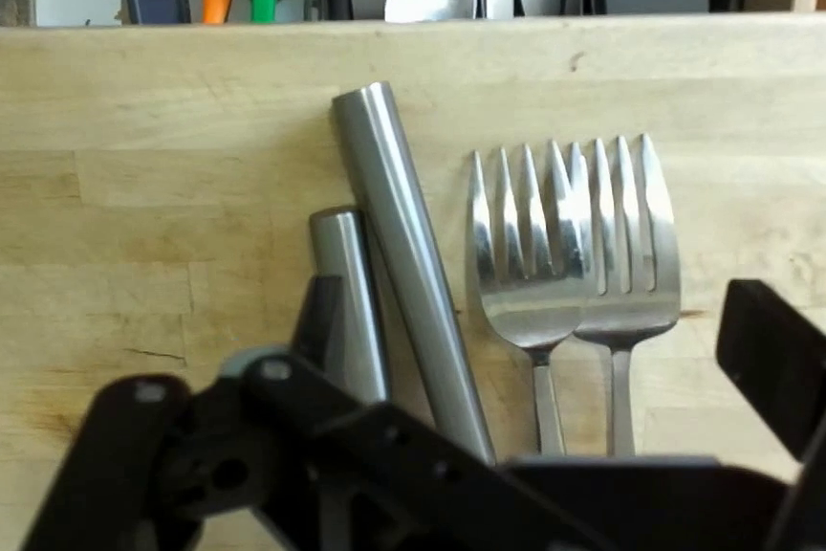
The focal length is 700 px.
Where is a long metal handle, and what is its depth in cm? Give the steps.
Position in the image: (373, 141)
Endpoints: (392, 284), (443, 269)
Size in the image = √((443 - 392)² + (284 - 269)²) = 53 px
Physical size ≈ 2.0 cm
Depth = focal length · physical size / size in the image = 700 · 2.0 / 53 = 26.4 cm
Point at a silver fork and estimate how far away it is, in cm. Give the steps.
Position in the image: (526, 265)
Endpoints: (480, 300), (583, 297)
Size in the image = √((583 - 480)² + (300 - 297)²) = 103 px
Physical size ≈ 3.9 cm
Depth = focal length · physical size / size in the image = 700 · 3.9 / 103 = 26.5 cm
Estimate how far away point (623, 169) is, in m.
0.265
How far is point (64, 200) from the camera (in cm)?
27.8
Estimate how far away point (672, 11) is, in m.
0.404
